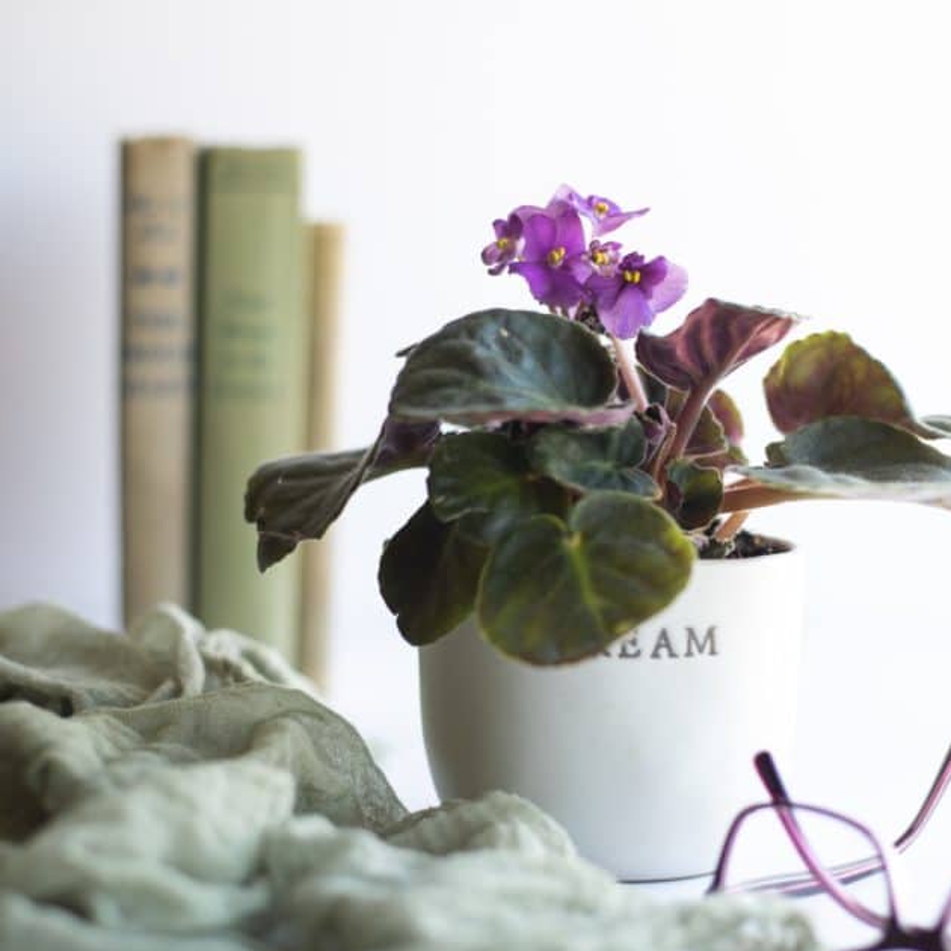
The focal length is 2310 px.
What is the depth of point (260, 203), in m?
0.941
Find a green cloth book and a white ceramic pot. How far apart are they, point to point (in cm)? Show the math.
Green cloth book: pixel (246, 379), depth ~ 95.5 cm
White ceramic pot: pixel (631, 719), depth ~ 59.3 cm
Difference in the image plane ~ 18.1 cm
Depth difference = 95.5 - 59.3 = 36.2 cm
Straight-line distance = sqrt(difference in the image plane**2 + depth difference**2) = sqrt(18.1**2 + 36.2**2) = 40.5 cm
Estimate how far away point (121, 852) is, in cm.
49.8
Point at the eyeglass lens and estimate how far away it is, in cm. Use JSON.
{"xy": [794, 877], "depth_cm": 60.1}
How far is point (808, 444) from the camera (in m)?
0.598
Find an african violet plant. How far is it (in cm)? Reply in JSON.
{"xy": [603, 447], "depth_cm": 57.0}
